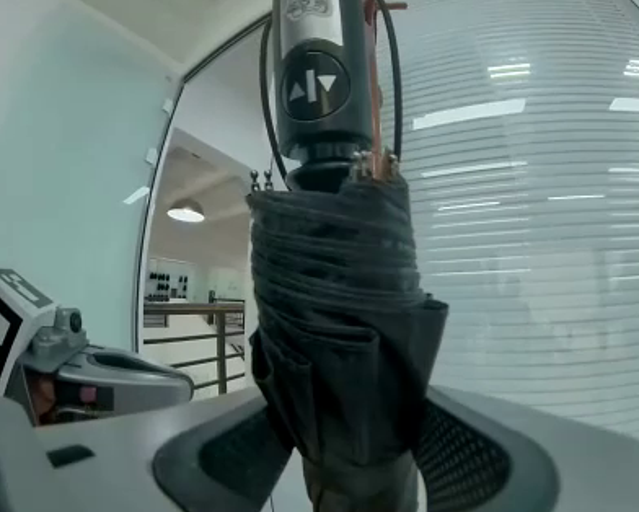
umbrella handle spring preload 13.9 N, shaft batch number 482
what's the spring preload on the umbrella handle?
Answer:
The umbrella handle's spring preload is 13.9 N.
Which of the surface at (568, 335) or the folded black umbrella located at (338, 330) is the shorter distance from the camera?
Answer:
The folded black umbrella located at (338, 330).
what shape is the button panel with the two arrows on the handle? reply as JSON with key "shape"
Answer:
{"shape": "round"}
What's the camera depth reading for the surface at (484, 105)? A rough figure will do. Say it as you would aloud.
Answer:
Thirty-six centimetres.
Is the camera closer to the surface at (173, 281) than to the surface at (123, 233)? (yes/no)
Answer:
No.
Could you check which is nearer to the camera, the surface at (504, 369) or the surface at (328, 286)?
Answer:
The surface at (328, 286).
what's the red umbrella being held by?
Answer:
It's black, not red; the gripper's jaws are around it.
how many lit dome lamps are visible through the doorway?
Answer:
There is one dome lamp visible through the doorway.
